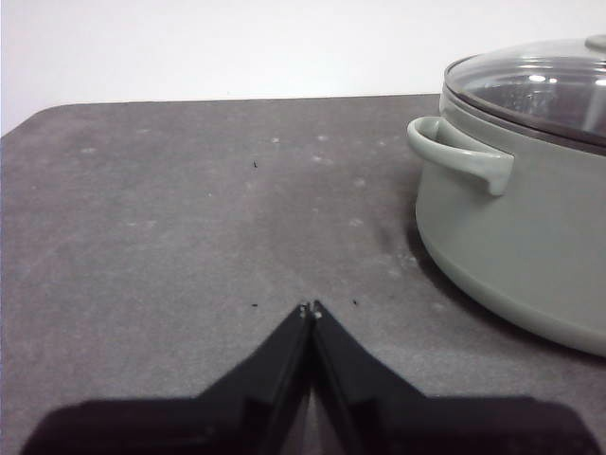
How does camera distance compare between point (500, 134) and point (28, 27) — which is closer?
point (500, 134)

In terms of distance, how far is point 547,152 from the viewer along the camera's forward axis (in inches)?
8.48

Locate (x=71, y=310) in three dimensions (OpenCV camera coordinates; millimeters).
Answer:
(-167, 58, 303)

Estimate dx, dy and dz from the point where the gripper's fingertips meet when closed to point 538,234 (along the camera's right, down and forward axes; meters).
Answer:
(0.122, -0.023, 0.099)

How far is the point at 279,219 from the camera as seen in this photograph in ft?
1.339

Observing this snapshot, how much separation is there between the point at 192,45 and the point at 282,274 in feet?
1.734

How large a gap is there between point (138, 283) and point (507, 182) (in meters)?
0.264

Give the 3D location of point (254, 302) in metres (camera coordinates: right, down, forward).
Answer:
(-0.040, 0.054, 0.311)

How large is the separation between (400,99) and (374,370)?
715 millimetres

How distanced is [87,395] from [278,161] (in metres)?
0.342

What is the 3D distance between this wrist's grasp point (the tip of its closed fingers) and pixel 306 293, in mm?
187

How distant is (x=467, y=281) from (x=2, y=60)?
2.529 feet

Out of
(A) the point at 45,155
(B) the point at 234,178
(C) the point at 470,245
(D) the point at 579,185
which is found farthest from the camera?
(A) the point at 45,155

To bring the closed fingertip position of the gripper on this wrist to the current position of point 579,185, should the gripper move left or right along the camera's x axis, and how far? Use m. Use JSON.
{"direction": "right", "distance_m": 0.131}

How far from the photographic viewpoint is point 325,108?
0.705 meters

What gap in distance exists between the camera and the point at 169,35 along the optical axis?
0.694 meters

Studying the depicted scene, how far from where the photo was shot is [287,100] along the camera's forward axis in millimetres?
747

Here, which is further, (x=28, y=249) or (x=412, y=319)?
(x=28, y=249)

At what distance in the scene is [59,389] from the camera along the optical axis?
24.9 centimetres

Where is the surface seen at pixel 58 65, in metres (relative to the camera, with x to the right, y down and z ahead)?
(-0.404, -0.261, 0.694)

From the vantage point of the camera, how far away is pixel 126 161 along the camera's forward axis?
52.3 cm

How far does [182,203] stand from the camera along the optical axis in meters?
0.435

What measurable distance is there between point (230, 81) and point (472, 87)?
519mm

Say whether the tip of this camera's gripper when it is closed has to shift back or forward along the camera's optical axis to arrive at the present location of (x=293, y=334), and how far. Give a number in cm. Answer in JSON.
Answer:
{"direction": "back", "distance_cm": 2.7}

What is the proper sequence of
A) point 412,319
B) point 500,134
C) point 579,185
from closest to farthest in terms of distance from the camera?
point 579,185 < point 500,134 < point 412,319

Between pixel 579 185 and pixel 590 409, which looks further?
pixel 590 409

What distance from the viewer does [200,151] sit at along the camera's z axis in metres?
0.551
